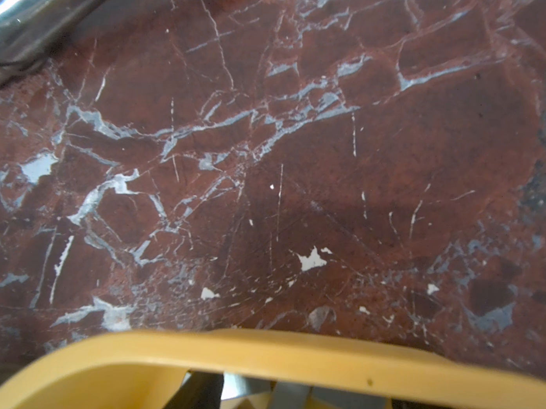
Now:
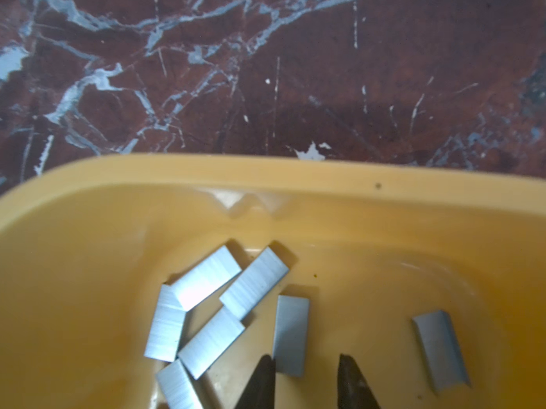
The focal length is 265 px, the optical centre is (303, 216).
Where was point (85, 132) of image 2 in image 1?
[102, 233]
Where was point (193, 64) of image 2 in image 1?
[203, 170]
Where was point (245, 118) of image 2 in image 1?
[250, 222]
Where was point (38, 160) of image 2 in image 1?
[58, 260]
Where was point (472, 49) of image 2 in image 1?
[467, 157]
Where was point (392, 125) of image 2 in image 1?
[391, 230]
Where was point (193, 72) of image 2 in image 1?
[203, 177]
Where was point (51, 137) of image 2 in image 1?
[71, 237]
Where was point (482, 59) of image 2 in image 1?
[477, 167]
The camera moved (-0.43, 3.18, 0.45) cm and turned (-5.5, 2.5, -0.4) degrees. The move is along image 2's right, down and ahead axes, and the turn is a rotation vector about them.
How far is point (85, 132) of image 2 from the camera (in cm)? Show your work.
Same point in image 1: (102, 233)
Lens distortion: small
Corrected for the turn = (102, 233) rotated by (5.5, -2.5, 0.4) degrees = (83, 206)
Shift in y = 206 - 132 = 74 px
Pixels from centre = 206 - 216 = -10 px
Depth = (focal length × move down - pixels from centre × move ahead) / shift = (265 × 3.18 - (-10) × 0.45) / 74 = (842.7 - (-4.5)) / 74 = 847.2 / 74 = 11.4 cm
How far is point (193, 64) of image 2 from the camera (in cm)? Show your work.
Same point in image 1: (203, 170)
Lens distortion: small, but non-square pixels can throw off triangulation
Depth ≈ 12.3 cm
